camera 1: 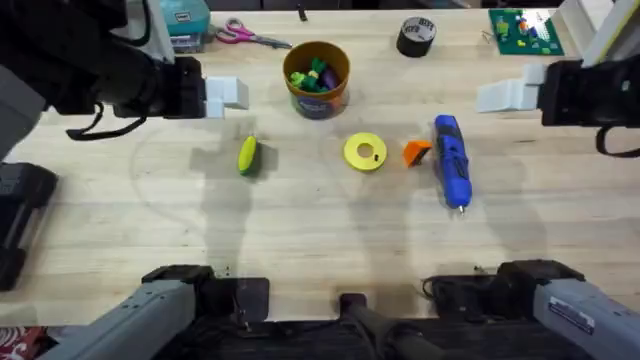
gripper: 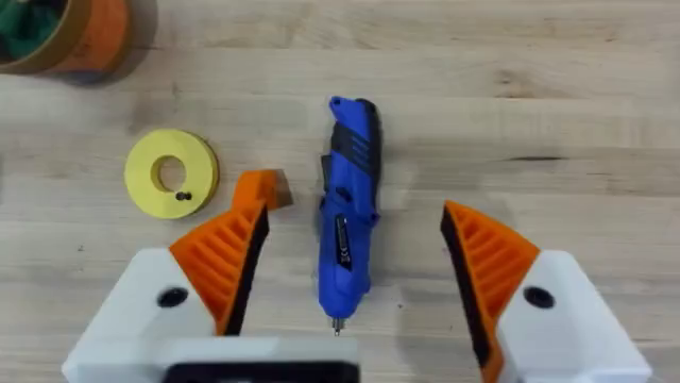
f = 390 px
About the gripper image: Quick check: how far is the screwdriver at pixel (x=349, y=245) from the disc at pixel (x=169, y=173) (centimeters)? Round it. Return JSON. {"answer_cm": 20}
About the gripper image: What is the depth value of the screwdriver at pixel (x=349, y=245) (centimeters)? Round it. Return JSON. {"answer_cm": 35}
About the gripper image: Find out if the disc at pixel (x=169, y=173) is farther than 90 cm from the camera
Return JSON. {"answer": false}
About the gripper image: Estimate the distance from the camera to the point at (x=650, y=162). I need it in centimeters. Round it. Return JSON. {"answer_cm": 37}
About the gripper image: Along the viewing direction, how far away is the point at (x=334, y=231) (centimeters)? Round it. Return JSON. {"answer_cm": 35}
